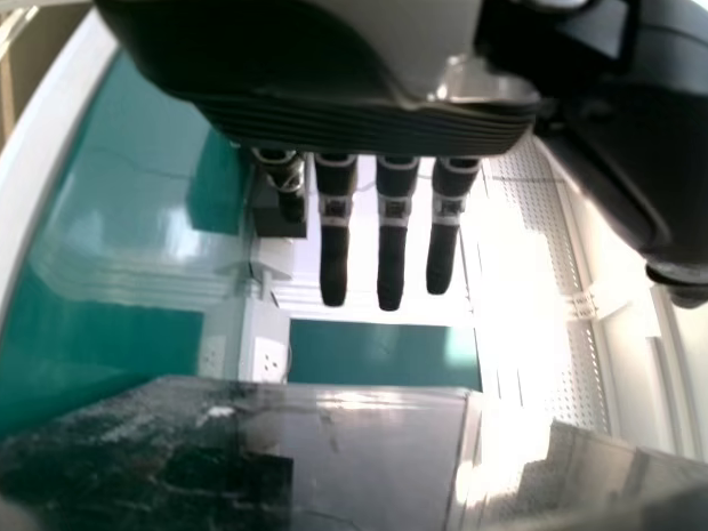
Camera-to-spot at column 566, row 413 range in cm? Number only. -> 94.0
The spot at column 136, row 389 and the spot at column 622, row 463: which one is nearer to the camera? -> spot at column 622, row 463
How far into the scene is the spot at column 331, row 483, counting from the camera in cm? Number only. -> 13.5
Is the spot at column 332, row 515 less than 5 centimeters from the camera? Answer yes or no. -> No
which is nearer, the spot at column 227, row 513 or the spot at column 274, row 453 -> spot at column 227, row 513
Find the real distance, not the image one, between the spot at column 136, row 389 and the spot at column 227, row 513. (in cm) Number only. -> 18.8
